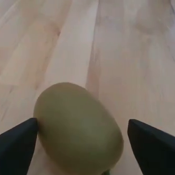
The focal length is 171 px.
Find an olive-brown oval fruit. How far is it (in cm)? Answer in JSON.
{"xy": [79, 132], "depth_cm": 9.4}
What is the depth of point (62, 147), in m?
0.096
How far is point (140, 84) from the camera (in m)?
0.187
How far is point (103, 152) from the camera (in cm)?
9.2
